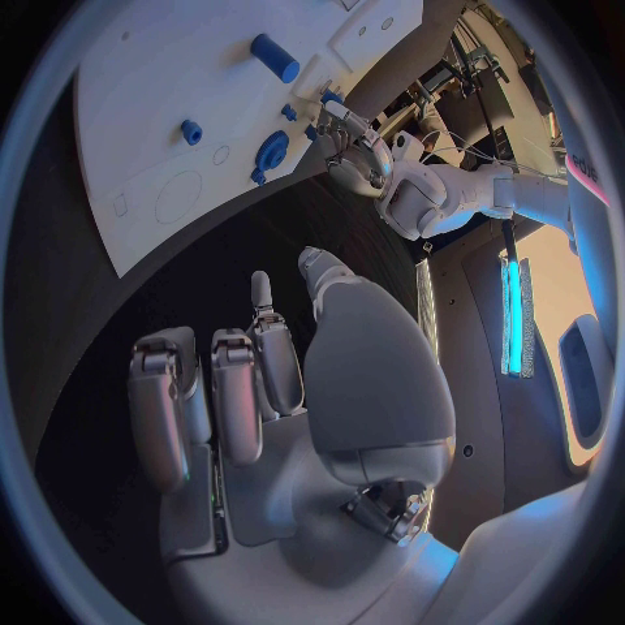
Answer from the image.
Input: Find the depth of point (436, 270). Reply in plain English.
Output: 6.8 feet or so.
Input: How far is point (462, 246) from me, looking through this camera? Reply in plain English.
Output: Its depth is about 6.0 feet.
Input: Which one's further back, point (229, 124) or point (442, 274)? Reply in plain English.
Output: Point (442, 274) is farther.
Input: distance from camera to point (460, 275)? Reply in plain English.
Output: Somewhere near 5.5 feet.
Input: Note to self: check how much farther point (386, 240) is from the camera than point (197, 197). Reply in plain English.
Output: by 5.5 feet
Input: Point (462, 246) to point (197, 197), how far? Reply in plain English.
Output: Best guess: 9.6 feet.
